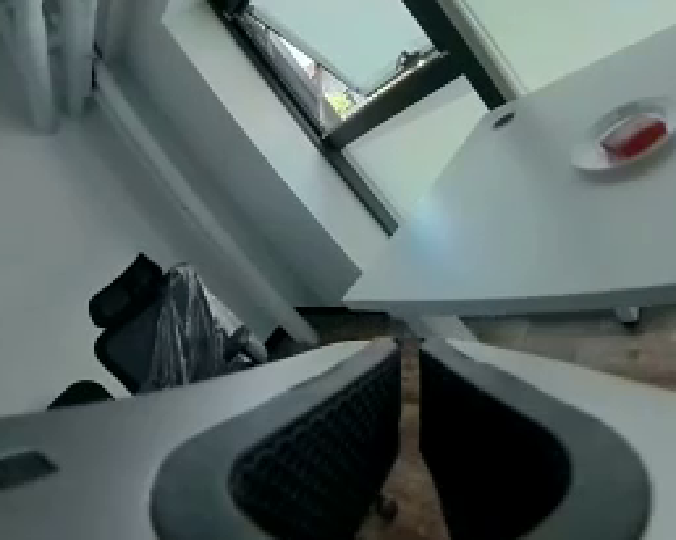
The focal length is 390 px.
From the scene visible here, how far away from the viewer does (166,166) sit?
2.325 metres

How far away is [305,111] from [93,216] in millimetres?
1574

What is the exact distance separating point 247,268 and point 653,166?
2.411 meters

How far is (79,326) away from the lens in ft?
7.830

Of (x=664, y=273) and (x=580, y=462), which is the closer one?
(x=580, y=462)

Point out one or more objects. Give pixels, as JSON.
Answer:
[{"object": "plate", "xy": [632, 135]}]

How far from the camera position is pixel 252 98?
1.734m

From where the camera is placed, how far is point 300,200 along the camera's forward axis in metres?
1.869

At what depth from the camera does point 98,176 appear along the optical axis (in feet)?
7.777

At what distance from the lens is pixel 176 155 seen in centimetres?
234.9

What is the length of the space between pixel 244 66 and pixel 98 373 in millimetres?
2039

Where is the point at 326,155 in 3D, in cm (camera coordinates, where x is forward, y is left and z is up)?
(188.6, 6.6, 54.6)

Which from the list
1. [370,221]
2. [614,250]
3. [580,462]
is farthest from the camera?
[370,221]

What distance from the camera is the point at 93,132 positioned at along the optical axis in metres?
2.320

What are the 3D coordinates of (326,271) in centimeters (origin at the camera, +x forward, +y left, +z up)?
(231.9, 6.7, -0.9)

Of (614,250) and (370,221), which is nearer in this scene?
(614,250)

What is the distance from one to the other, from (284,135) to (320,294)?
1.177 metres

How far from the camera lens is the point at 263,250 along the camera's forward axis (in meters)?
2.621
